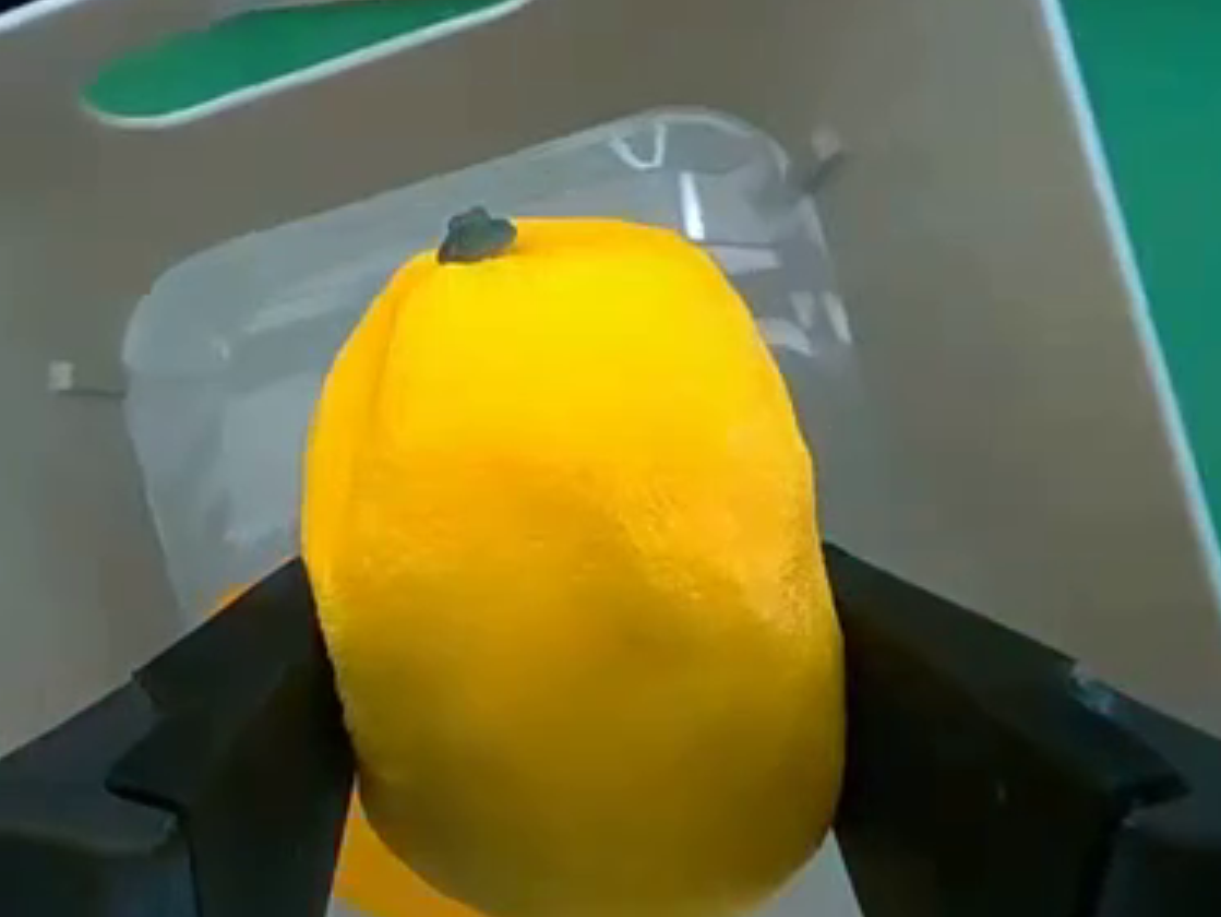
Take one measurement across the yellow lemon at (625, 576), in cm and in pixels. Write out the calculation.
True size ≈ 4.0 cm
Edge pixels: (325, 639), (819, 537)
Apparent size = √((819 − 325)² + (639 − 537)²) = 504 px
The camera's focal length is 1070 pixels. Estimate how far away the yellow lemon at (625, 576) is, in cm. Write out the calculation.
Distance = focal length × true size ÷ apparent size = 1070 × 4.0 ÷ 504 = 8.5 cm
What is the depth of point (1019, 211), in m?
0.11
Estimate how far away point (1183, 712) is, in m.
0.10
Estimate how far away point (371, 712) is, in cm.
8.4
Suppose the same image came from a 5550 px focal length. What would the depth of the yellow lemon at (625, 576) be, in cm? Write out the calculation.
Distance = focal length × true size ÷ apparent size = 5550 × 4.0 ÷ 504 = 44.0 cm
